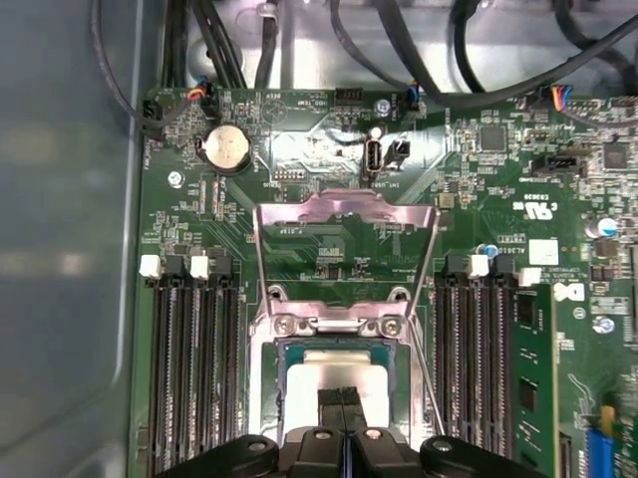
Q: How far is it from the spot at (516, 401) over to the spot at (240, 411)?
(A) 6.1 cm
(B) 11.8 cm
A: B
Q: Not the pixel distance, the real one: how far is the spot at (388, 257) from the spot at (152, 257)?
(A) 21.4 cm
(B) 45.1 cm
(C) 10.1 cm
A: C
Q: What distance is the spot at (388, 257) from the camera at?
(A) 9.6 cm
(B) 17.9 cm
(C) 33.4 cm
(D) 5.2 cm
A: B
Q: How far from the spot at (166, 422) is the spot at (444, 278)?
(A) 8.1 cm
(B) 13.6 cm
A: B
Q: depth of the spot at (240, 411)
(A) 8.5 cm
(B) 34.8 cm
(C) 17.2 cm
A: C
